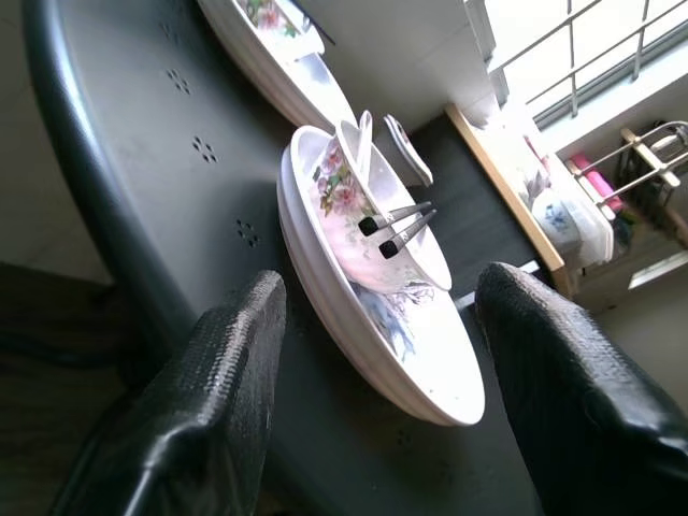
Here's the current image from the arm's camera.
Out of the spot at pixel (304, 219) and the spot at pixel (448, 52), which is closer in?
the spot at pixel (304, 219)
How far is the spot at pixel (296, 287) from me, looking through this camera?
25.2 cm
Depth-wise, which is further back, the spot at pixel (191, 28) or the spot at pixel (356, 363)?
the spot at pixel (191, 28)
How far off is the spot at pixel (290, 202) from whoever took this picture?
24.2 cm
What is the distance between the camera and the spot at pixel (253, 424)?
7.0 cm
What distance is there between the spot at pixel (290, 202) and the spot at pixel (253, 424)?
18.1 cm
